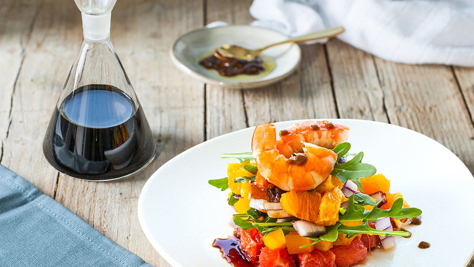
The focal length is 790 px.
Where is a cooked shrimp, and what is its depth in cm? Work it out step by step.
Location: (291, 166)
Opposite edges: (251, 147), (327, 175)
Apparent span = √((327 − 251)² + (175 − 147)²) = 81 px
Real span ≈ 5.3 cm
Depth = focal length × real span ÷ apparent span = 790 × 5.3 ÷ 81 = 51.7 cm
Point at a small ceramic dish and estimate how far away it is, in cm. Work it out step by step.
Location: (234, 36)
Opposite edges: (169, 51), (300, 57)
Apparent span = √((300 − 169)² + (57 − 51)²) = 131 px
Real span ≈ 13.5 cm
Depth = focal length × real span ÷ apparent span = 790 × 13.5 ÷ 131 = 81.4 cm
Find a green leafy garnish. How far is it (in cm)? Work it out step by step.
Location: (378, 212)
Opposite edges: (339, 216), (420, 211)
Apparent span = √((420 − 339)² + (216 − 211)²) = 81 px
Real span ≈ 5.5 cm
Depth = focal length × real span ÷ apparent span = 790 × 5.5 ÷ 81 = 53.6 cm
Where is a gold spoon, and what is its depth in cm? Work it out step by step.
Location: (257, 52)
Opposite edges: (216, 55), (344, 30)
Apparent span = √((344 − 216)² + (55 − 30)²) = 130 px
Real span ≈ 13.5 cm
Depth = focal length × real span ÷ apparent span = 790 × 13.5 ÷ 130 = 82.0 cm
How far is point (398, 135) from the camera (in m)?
0.64
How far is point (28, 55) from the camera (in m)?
0.83
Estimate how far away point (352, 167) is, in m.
0.54
